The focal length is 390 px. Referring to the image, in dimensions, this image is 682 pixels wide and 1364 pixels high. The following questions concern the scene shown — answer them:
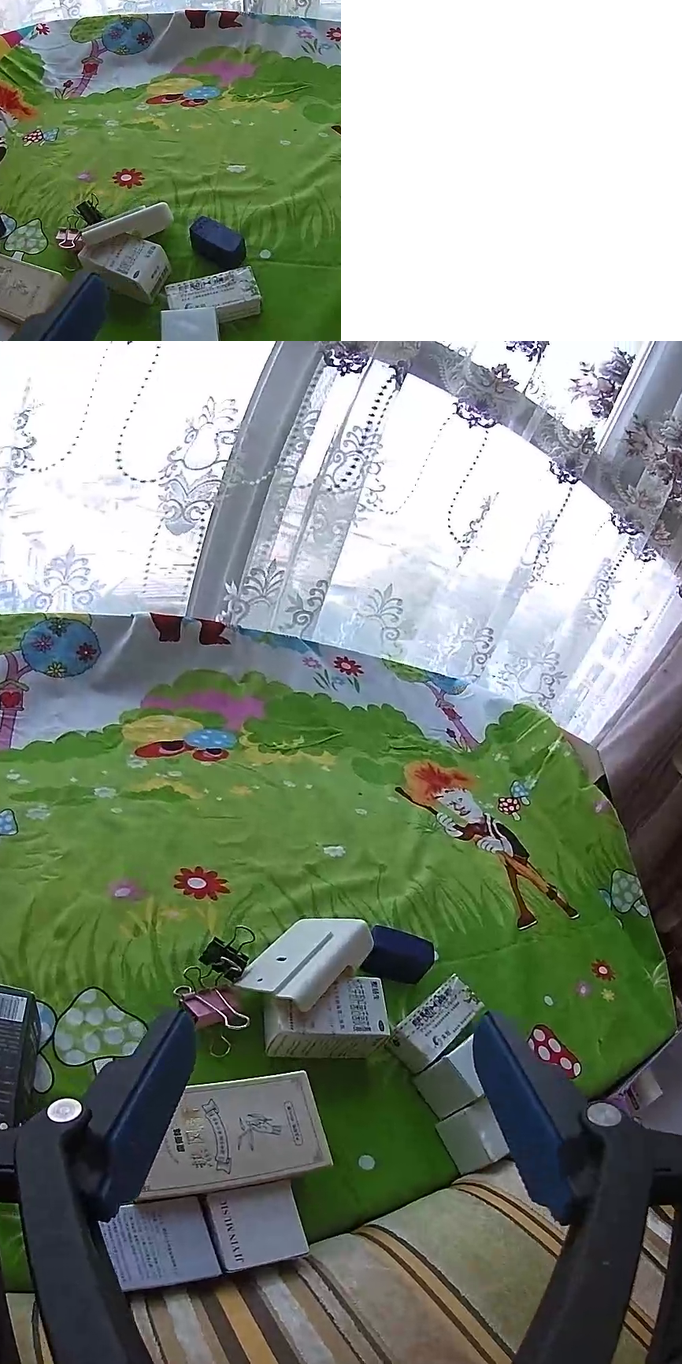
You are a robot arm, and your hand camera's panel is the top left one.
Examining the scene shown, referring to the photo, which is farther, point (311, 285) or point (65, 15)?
point (65, 15)

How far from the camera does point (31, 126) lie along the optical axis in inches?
23.34

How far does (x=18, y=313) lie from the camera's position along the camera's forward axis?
0.282 meters

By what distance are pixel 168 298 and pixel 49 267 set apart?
144mm

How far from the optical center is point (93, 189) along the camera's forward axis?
45.5cm

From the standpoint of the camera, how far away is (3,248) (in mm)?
405

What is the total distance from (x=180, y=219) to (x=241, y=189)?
0.075 metres

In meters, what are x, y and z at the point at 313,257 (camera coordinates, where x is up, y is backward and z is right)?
(-0.082, -0.333, 0.129)

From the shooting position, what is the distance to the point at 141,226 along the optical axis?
334 millimetres

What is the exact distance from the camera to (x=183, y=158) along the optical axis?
474 mm

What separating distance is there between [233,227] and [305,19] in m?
0.457

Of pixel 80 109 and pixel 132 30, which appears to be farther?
pixel 132 30

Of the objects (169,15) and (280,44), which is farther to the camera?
(169,15)

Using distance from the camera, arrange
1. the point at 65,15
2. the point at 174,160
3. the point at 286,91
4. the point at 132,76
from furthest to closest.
the point at 65,15, the point at 132,76, the point at 286,91, the point at 174,160

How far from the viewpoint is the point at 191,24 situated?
0.678m

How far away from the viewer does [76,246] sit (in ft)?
1.219

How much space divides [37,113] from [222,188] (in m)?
0.363

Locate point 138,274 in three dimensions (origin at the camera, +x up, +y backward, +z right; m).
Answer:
(-0.083, -0.307, -0.028)

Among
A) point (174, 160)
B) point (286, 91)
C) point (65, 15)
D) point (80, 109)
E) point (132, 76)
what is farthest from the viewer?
point (65, 15)

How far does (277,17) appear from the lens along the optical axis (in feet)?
2.133

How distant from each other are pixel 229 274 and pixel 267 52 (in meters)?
0.436

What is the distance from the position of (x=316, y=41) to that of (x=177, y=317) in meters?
0.531

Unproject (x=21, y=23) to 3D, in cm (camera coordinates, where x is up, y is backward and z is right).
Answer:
(34.9, -86.1, -38.5)
